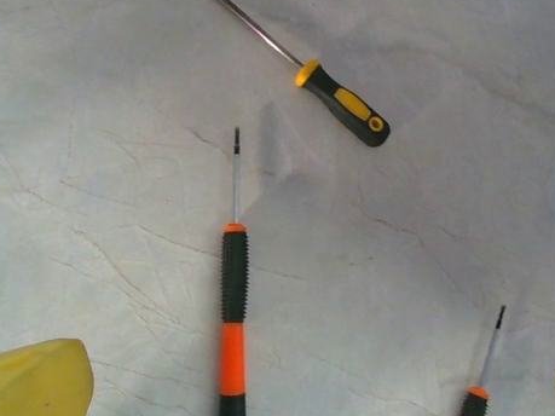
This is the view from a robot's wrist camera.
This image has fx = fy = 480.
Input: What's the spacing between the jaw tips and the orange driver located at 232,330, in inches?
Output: 5.4 inches
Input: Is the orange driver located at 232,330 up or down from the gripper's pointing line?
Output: down
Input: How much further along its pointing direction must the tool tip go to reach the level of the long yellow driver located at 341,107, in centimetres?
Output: 18.4 centimetres
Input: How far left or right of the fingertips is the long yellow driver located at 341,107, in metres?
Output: 0.010 metres right
